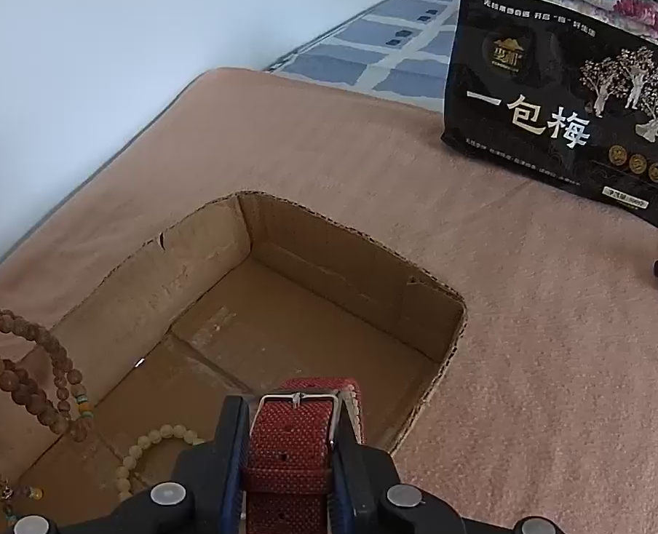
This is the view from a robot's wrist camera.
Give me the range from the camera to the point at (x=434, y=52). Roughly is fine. 60cm
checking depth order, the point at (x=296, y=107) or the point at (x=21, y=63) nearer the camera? the point at (x=21, y=63)
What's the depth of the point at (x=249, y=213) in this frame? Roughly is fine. 28cm
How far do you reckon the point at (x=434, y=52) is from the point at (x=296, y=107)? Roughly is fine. 29cm
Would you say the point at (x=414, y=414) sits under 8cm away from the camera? no
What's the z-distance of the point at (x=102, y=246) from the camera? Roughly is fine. 33cm
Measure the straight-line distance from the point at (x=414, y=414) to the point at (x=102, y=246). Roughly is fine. 28cm
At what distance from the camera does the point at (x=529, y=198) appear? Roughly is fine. 35cm
